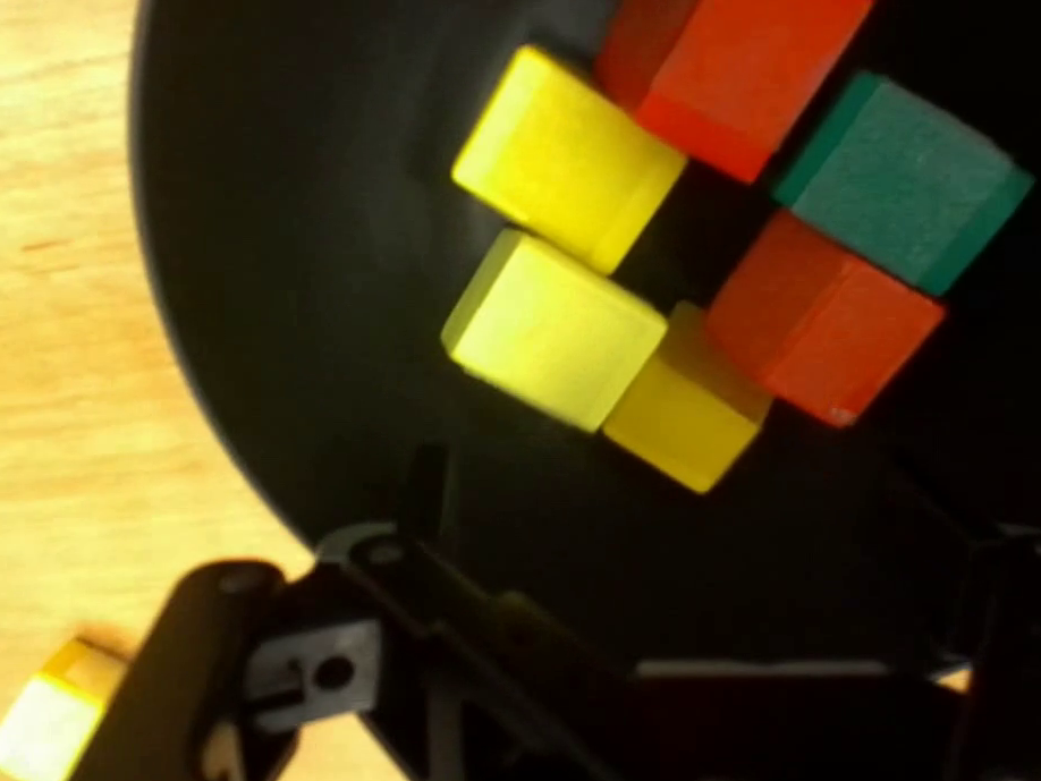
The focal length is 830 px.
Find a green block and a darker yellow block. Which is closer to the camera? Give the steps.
Green block: pixel (906, 183), depth ≈ 14.8 cm
Darker yellow block: pixel (688, 413), depth ≈ 17.3 cm
Depths: 14.8 < 17.3
Answer: green block
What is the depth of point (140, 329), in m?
0.208
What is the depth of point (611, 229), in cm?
16.3
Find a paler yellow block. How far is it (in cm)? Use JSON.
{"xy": [555, 330], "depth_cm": 16.6}
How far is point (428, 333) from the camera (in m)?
0.182
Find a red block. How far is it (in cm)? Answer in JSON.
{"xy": [742, 68], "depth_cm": 13.6}
